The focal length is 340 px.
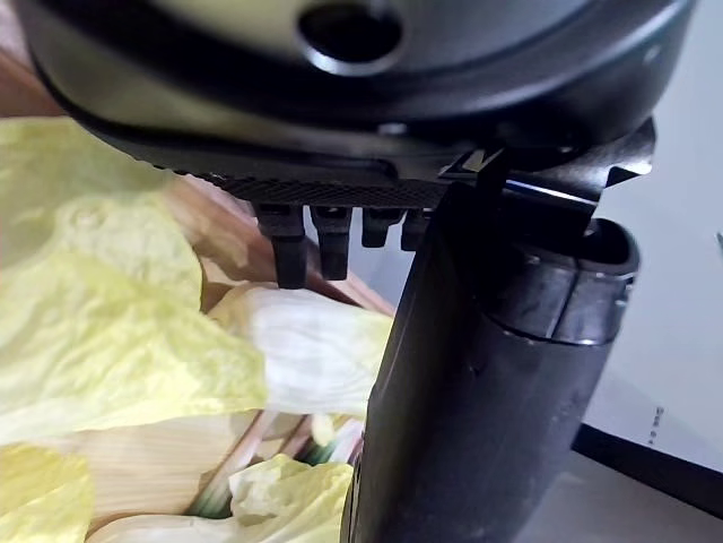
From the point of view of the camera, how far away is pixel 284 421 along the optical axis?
10.52 inches

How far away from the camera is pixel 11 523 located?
0.377ft

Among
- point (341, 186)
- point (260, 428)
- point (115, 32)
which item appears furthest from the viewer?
point (260, 428)

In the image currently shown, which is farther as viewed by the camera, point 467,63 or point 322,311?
point 322,311

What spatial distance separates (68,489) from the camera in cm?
13.2

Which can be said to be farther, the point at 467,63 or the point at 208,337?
the point at 208,337

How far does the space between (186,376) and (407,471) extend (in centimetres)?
10.4

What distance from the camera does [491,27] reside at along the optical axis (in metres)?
0.036

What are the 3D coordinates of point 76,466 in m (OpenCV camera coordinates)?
(-0.124, 0.072, 0.139)

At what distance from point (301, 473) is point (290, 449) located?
0.023 meters

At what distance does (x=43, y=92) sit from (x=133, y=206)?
0.204ft

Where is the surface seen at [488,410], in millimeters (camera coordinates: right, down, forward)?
(16, 17, 48)

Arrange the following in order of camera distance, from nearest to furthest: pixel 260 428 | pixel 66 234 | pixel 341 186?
1. pixel 341 186
2. pixel 66 234
3. pixel 260 428

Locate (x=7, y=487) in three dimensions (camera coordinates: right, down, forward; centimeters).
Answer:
(-13.6, 7.2, 12.0)

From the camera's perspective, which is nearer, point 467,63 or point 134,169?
point 467,63

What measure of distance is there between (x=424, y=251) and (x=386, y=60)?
0.096 ft

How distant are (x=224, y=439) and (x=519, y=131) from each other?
0.896 ft

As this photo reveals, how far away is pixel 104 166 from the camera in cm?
11.7

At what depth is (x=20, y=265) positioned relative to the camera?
0.090 m

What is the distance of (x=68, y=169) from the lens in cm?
11.0

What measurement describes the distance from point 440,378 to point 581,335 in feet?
0.066

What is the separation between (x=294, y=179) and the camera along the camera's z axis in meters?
0.060

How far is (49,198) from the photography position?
102mm
